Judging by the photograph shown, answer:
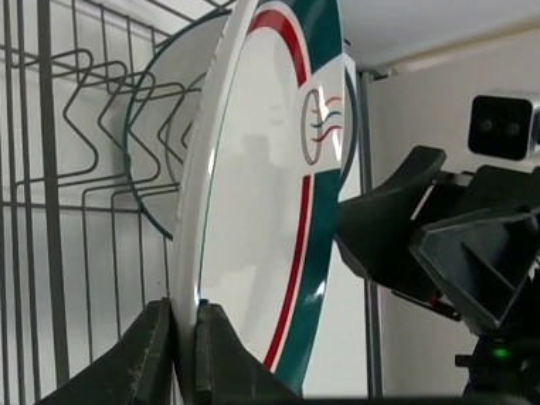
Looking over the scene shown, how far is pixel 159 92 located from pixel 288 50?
0.26m

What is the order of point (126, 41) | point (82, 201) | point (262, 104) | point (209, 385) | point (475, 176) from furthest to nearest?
1. point (126, 41)
2. point (82, 201)
3. point (475, 176)
4. point (262, 104)
5. point (209, 385)

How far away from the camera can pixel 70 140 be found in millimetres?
434

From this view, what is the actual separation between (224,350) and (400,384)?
3.491 feet

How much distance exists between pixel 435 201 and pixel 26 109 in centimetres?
29.9

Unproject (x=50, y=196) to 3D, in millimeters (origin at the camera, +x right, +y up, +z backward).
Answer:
(-118, 4, -288)

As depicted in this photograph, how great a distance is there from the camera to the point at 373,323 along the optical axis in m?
0.92

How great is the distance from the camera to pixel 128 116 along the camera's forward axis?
0.48 metres

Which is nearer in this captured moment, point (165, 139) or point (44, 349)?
point (44, 349)

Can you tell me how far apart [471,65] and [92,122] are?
85.6 centimetres

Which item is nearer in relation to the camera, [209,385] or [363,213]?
[209,385]

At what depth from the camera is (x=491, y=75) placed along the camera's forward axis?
108.8 cm

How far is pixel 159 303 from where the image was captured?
0.442 ft

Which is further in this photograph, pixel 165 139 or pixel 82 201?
pixel 165 139

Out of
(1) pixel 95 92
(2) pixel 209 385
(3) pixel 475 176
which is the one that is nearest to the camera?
(2) pixel 209 385

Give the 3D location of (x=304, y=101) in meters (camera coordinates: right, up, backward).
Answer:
(0.015, 0.046, -0.259)

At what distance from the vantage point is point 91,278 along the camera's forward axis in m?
0.43

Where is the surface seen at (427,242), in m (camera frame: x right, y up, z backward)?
(0.075, -0.020, -0.277)

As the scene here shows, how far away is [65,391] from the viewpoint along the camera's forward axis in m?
0.08

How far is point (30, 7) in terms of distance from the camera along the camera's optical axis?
16.51 inches

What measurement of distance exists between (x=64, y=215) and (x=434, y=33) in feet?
2.84

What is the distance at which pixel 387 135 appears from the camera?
1175mm

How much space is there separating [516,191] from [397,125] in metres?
0.85
